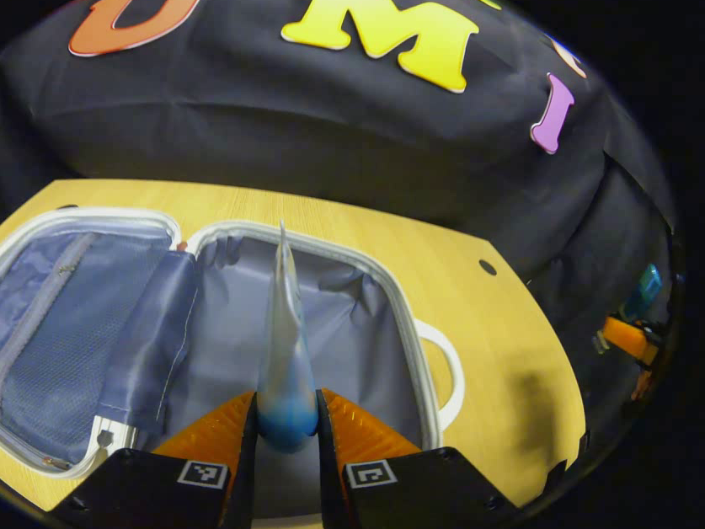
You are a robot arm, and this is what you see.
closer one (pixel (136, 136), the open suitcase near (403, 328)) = open suitcase near (403, 328)
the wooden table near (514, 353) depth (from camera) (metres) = 0.349
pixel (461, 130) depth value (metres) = 0.439
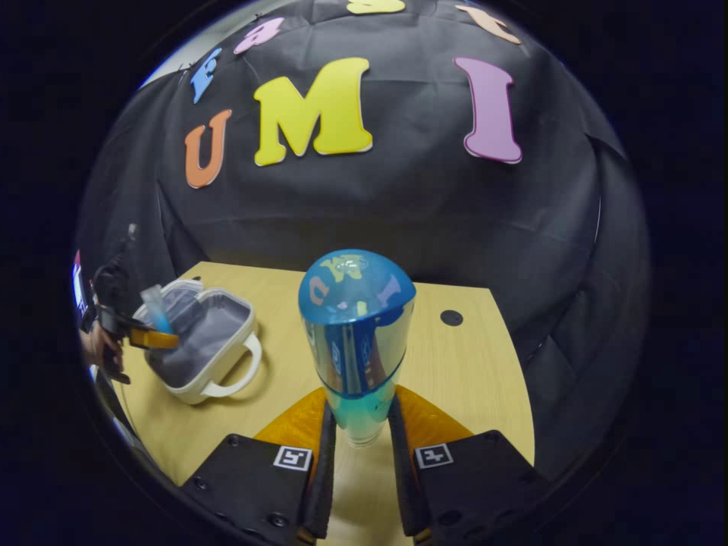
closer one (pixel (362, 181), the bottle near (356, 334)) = bottle near (356, 334)
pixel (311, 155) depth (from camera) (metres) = 0.592
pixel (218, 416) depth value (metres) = 0.302
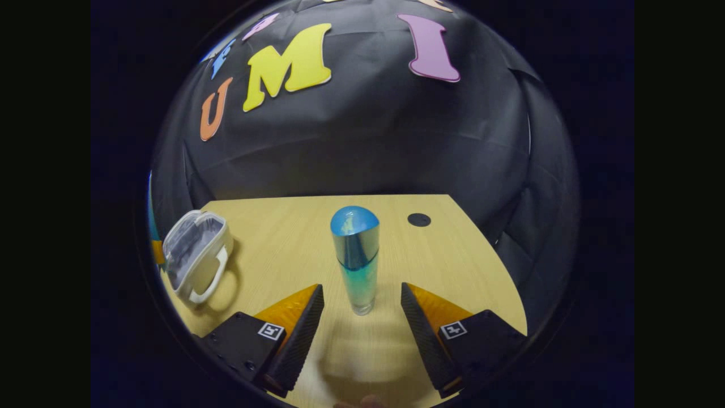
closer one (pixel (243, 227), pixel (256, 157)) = pixel (243, 227)
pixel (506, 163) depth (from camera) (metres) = 0.516
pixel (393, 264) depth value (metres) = 0.310
